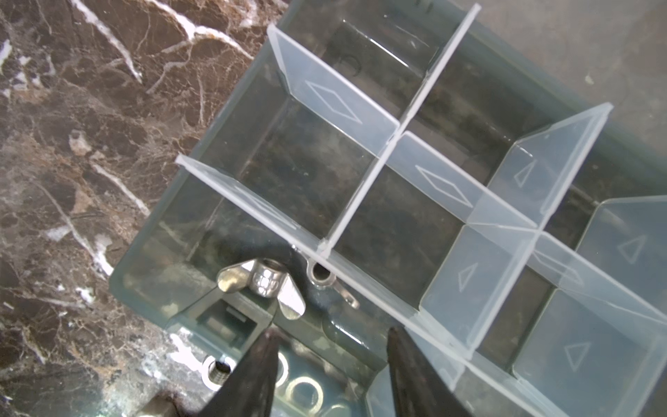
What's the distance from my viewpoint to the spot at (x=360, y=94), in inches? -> 4.1 inches.
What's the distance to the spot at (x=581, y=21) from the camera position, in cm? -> 16.8 centimetres.
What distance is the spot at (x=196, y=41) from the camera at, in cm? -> 15.9 centimetres.
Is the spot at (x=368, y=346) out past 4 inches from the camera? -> Yes.
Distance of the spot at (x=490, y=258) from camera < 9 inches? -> Yes.
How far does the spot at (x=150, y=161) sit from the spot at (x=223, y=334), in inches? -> 4.6 inches.
